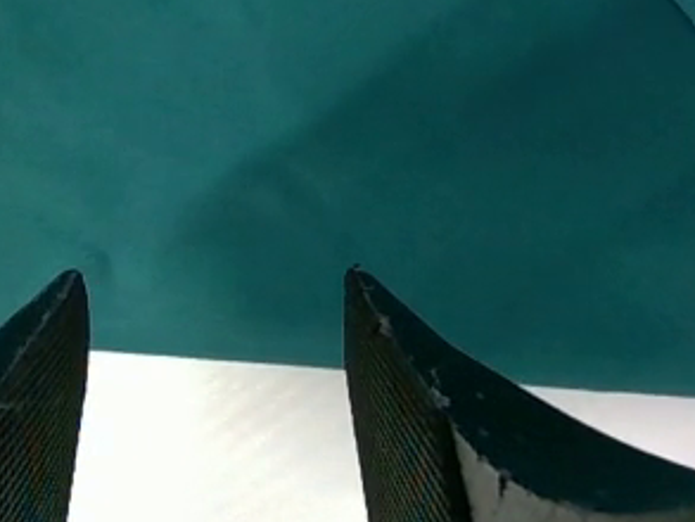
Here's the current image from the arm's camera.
Quick sanity check: point (240, 17) more than 30 cm out from the camera?
A. No
B. Yes
A
I'd like the distance from the camera to point (186, 181).
A. 18.0 cm
B. 26.0 cm
C. 37.6 cm
D. 12.5 cm
A
Tell me how far into the scene point (601, 316) sits, measured from the camera.
A. 4.8 cm
B. 2.4 cm
C. 9.8 cm
D. 19.7 cm
D
